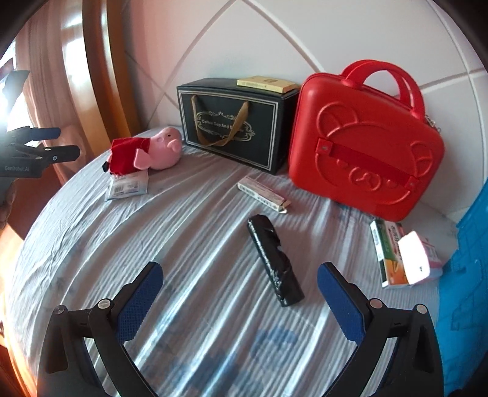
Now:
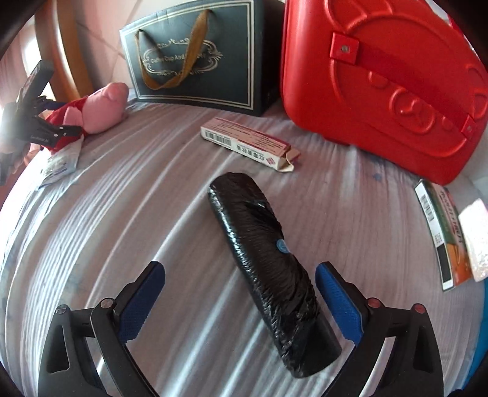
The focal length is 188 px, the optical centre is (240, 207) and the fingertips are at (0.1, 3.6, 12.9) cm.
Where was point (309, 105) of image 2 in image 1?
[302, 176]
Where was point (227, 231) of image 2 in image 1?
[256, 240]
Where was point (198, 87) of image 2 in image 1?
[235, 149]
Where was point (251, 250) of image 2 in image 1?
[266, 249]
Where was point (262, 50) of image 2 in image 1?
[280, 134]
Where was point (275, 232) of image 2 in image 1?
[277, 243]
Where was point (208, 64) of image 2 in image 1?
[245, 137]
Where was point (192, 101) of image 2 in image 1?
[230, 157]
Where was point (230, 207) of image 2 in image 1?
[258, 230]
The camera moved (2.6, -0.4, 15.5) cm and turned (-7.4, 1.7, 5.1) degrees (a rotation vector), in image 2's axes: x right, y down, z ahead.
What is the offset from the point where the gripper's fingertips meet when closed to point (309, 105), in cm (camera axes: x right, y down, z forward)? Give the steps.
Match in image 1: (302, 176)
Lens distortion: too large to triangulate
Depth by eye ~ 16.3 cm
Right of the camera ~ 7.1 cm
Down from the camera ~ -10.5 cm
Offset = (right, down, depth) - fingertips = (7.1, -10.5, 16.3) - (0.1, 3.6, 12.9) = (7.0, -14.1, 3.4) cm
Between the fingers? no
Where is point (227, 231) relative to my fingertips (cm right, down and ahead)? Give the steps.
Match in image 1: (256, 240)
Lens distortion: too large to triangulate
Depth by eye ~ 12.3 cm
Right of the camera = (x - centre x) * depth / focal length = (227 - 240) * 12.3 / 188 = -0.9 cm
Down from the camera = (y - centre y) * depth / focal length = (231 - 207) * 12.3 / 188 = 1.6 cm
Offset = (right, down, depth) - fingertips = (-0.9, 1.6, 12.3) - (0.1, 3.6, 12.9) = (-1.0, -2.0, -0.6) cm
Between the fingers? no
